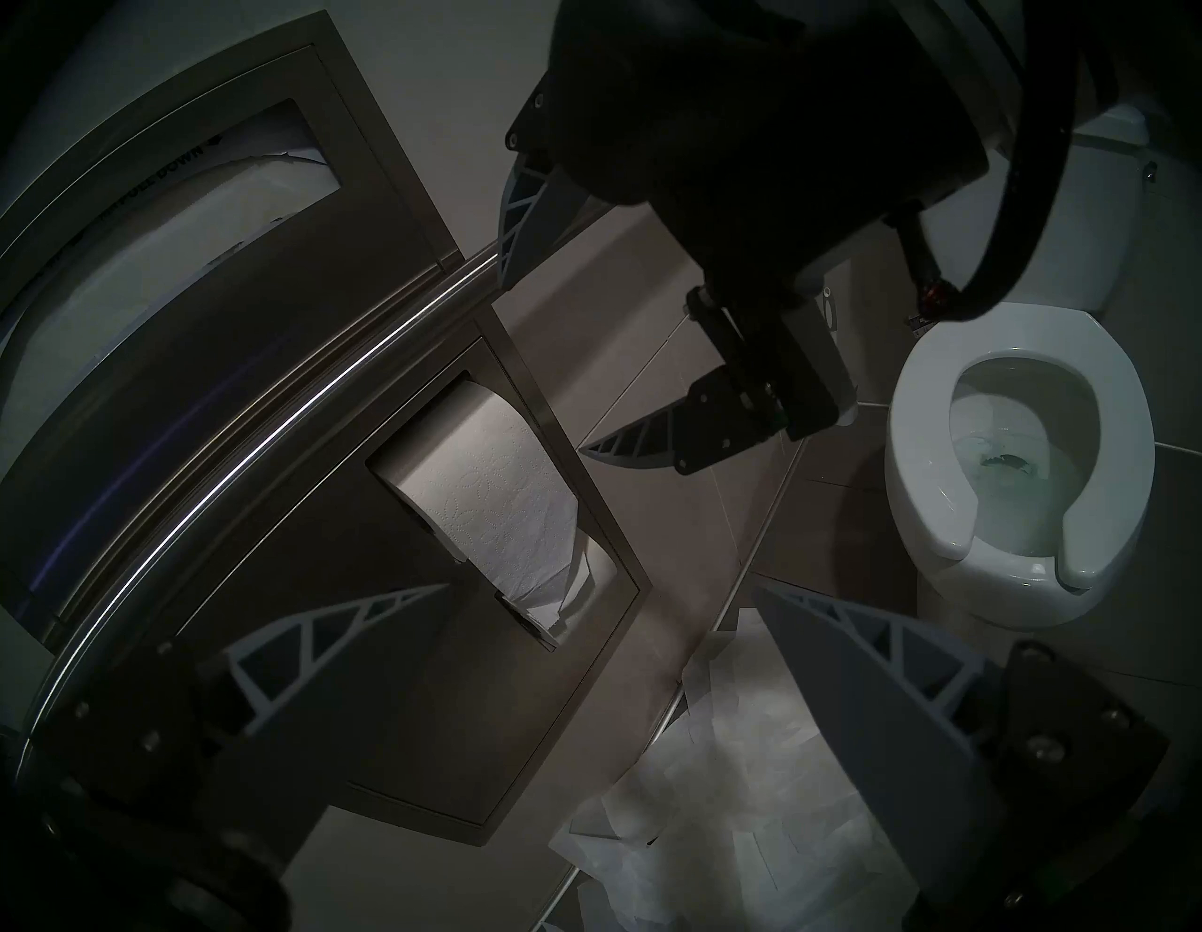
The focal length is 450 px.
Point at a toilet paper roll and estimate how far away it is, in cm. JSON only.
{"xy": [469, 467], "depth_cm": 38.5}
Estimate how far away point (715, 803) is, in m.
0.68
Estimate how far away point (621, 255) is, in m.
0.56
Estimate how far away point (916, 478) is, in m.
0.51
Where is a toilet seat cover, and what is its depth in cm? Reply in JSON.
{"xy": [916, 438], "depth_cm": 55.1}
